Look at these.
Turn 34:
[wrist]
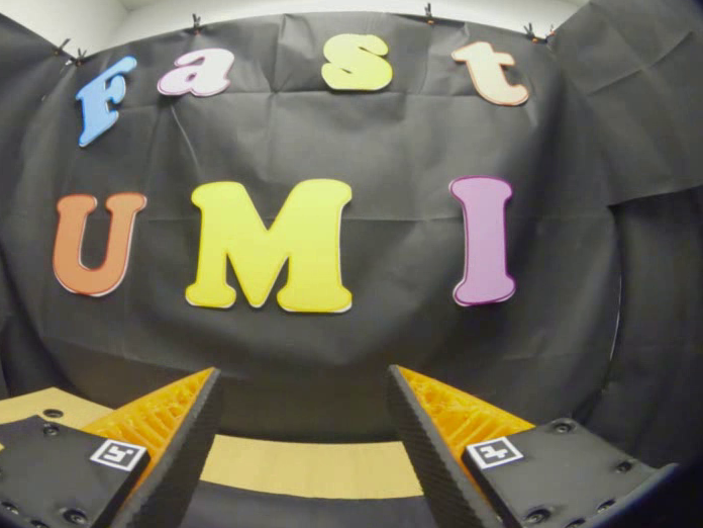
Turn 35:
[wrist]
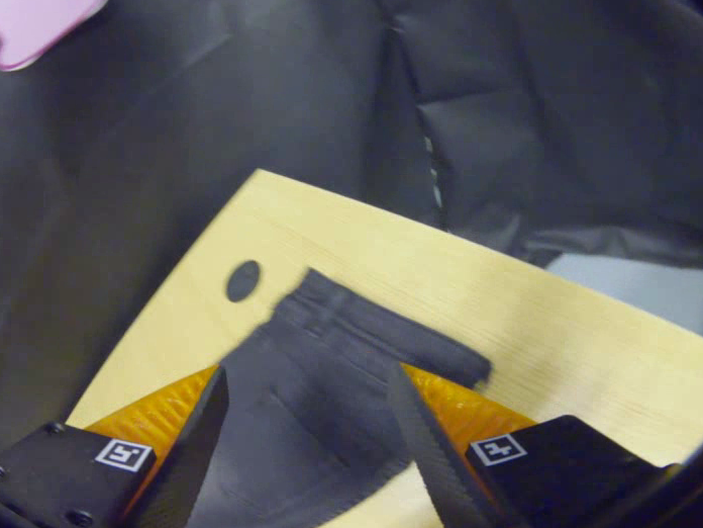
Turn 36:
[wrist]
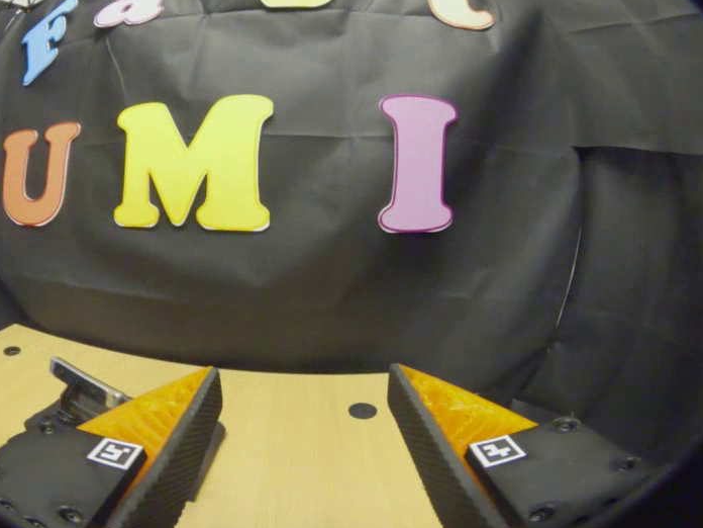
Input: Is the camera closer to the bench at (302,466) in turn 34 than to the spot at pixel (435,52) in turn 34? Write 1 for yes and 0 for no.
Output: 1
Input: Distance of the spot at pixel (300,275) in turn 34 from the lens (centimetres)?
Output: 66.4 cm from the camera.
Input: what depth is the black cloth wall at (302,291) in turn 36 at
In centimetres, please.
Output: Roughly 65.5 cm from the viewpoint.
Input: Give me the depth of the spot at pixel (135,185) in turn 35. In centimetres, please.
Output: Approximately 34.5 cm.
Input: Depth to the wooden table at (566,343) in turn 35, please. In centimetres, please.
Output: Close to 17.4 cm.
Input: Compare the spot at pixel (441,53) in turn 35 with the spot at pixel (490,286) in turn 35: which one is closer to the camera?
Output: The spot at pixel (490,286) in turn 35 is nearer the lens.
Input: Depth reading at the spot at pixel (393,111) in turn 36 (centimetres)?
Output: That's 57.6 cm.
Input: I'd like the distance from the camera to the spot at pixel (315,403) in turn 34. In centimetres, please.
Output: Estimated at 64.9 cm.
